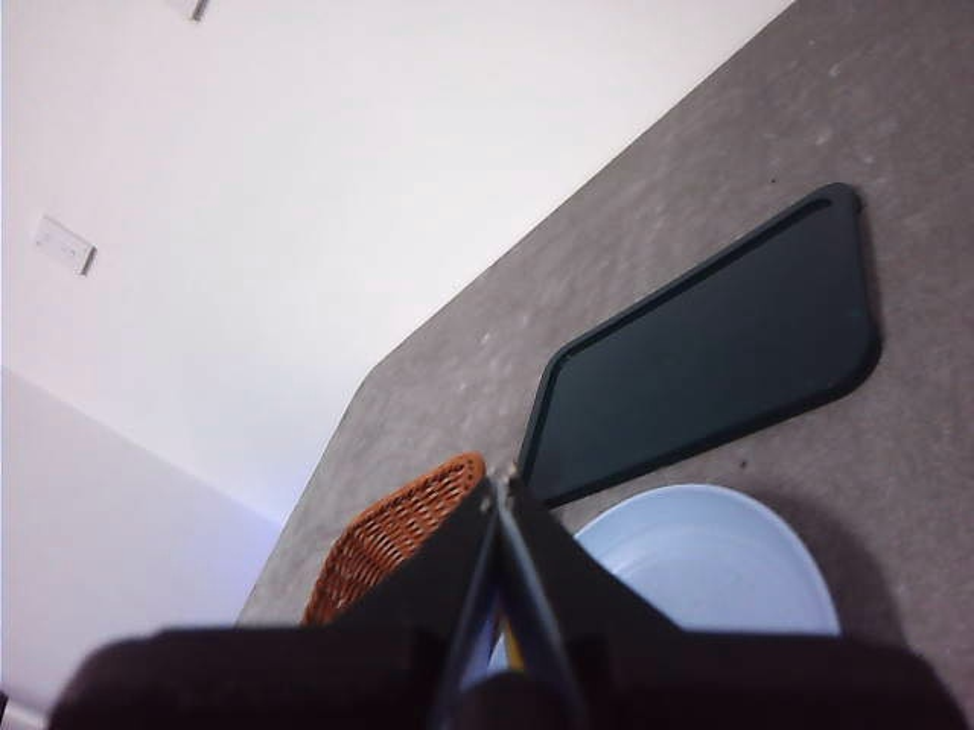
gripper advance to level with the brown wicker basket at pixel x=390, y=531: 349 mm.
the brown wicker basket at pixel x=390, y=531 L/R: Left.
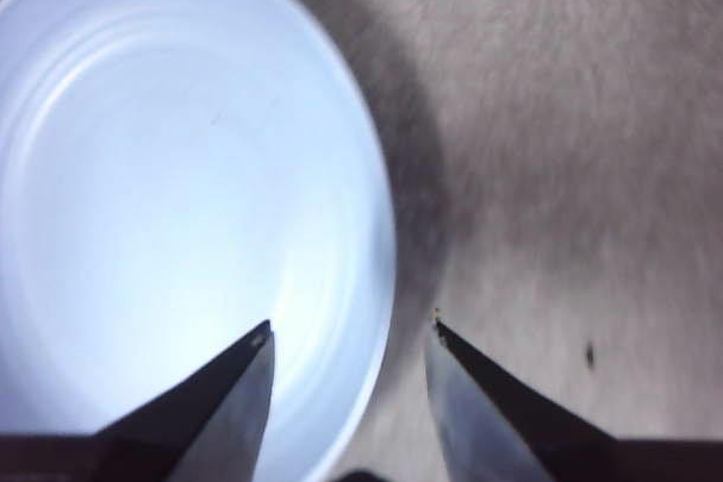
gripper advance to level with the plate at pixel x=176, y=187: 86 mm.
the plate at pixel x=176, y=187 L/R: Left.
